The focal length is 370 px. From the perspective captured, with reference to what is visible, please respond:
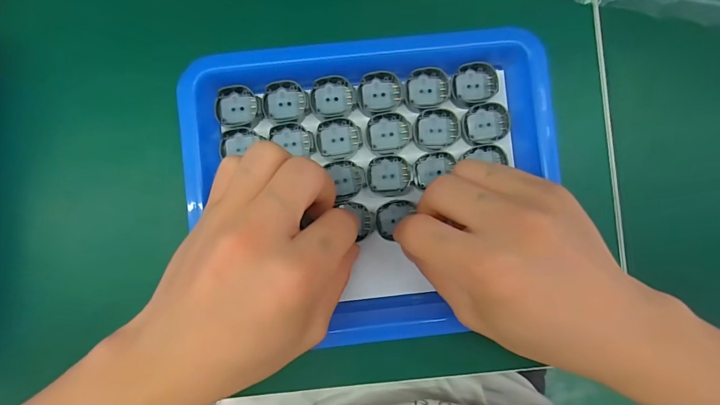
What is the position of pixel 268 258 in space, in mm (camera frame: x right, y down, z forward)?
(-36, 22, 146)

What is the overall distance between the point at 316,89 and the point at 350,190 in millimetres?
67

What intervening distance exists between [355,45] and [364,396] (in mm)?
285

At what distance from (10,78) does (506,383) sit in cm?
47.2

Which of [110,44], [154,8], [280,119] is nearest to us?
[280,119]

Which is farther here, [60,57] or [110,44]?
[110,44]

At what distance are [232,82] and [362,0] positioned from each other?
33.2cm

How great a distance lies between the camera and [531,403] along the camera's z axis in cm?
33.6

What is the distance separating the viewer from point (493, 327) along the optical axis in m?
0.172

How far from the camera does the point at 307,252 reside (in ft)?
0.507

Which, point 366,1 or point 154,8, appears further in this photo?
point 366,1

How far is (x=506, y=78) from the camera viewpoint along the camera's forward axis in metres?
0.241

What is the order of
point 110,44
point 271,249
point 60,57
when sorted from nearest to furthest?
point 271,249
point 60,57
point 110,44

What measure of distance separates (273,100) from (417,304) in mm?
156

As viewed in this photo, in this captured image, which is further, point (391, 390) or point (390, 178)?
point (391, 390)

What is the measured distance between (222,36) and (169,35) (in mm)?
67

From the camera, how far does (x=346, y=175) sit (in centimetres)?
23.2

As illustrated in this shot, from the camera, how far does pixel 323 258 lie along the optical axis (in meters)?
0.157

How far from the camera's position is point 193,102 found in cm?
21.7

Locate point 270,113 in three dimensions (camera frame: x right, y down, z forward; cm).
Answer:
(-5.6, -5.6, 23.1)

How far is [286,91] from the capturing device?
232 millimetres

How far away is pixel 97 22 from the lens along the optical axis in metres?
0.307

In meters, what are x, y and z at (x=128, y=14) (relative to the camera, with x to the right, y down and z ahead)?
(-0.207, -0.168, 0.332)
